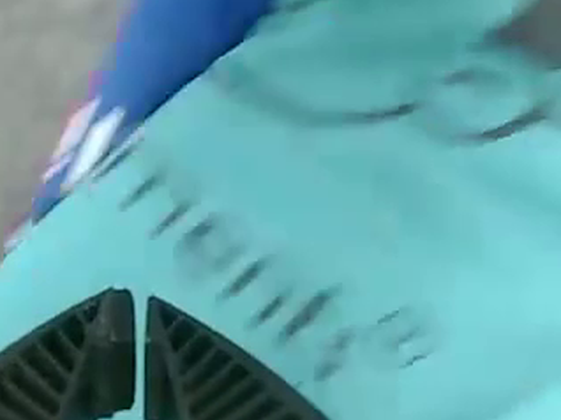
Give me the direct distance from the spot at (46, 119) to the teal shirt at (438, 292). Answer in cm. ~11.5cm
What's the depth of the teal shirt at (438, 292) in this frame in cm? ~18.3cm
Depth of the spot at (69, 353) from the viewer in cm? ~11.3cm
